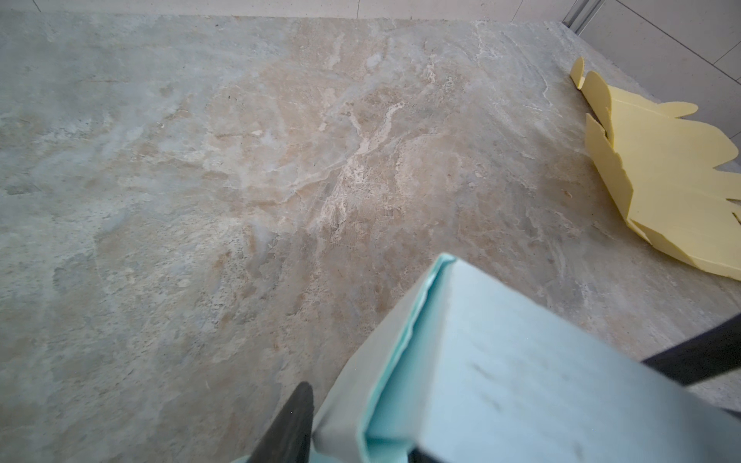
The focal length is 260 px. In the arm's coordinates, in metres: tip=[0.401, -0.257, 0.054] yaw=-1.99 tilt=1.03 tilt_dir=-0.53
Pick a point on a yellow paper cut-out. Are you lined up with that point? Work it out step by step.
Yellow paper cut-out: pixel (654, 153)
Spot straight below the gripper: (339, 403)
Offset right in the image ~ 0.368 m
Offset up in the image ~ 0.241 m
Image right, in the arm's axes = (cos(yaw), sin(yaw)) = (cos(-1.99), sin(-1.99)) = (-0.407, -0.913)
Image up, in the arm's axes = (-sin(yaw), cos(yaw)) = (0.913, -0.407)
Move = offset right * image right + offset up * image up = 0.368 * (-0.407, -0.913) + 0.241 * (0.913, -0.407) = (0.070, -0.434) m
Goal = tip + move = (0.401, -0.257) + (0.070, -0.434) = (0.471, -0.691) m
Length of the move = sqrt(0.070**2 + (-0.434)**2) = 0.440 m
Lined up (within 0.02 m)? 0.440 >= 0.02, so no
